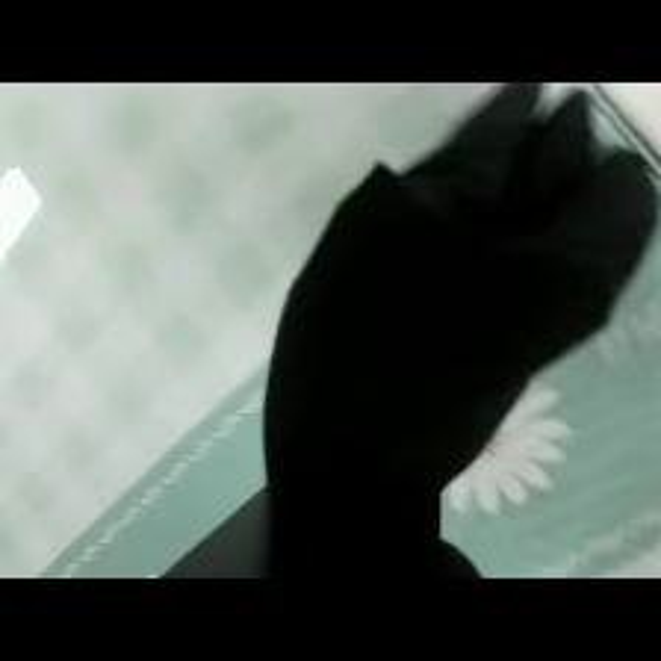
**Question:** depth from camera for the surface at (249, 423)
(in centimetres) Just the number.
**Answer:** 55.0

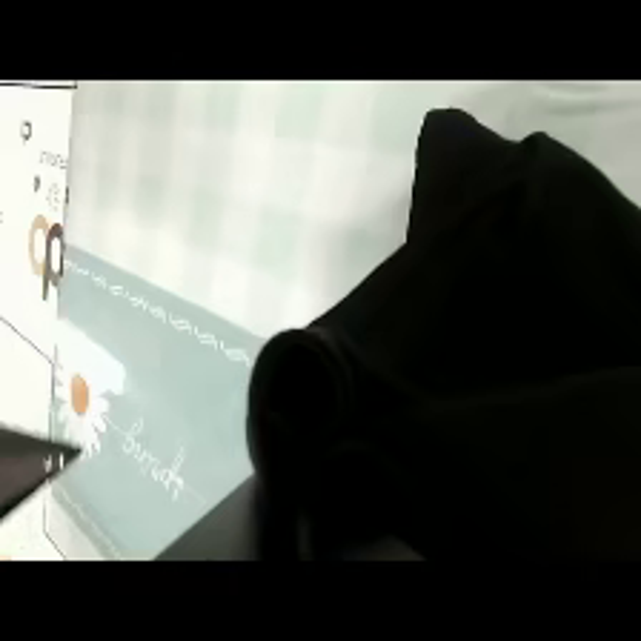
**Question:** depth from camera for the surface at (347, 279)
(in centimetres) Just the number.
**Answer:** 33.4

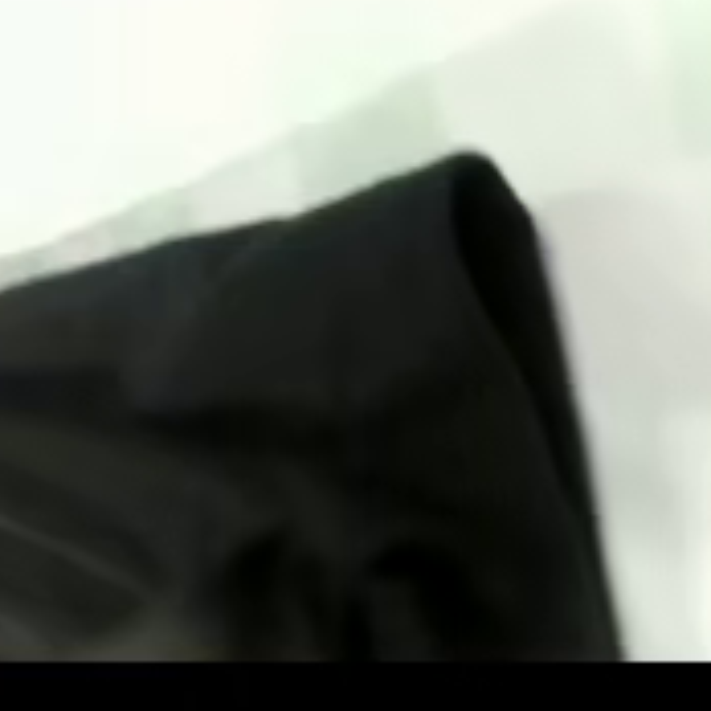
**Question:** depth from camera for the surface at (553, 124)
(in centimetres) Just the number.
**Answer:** 15.5

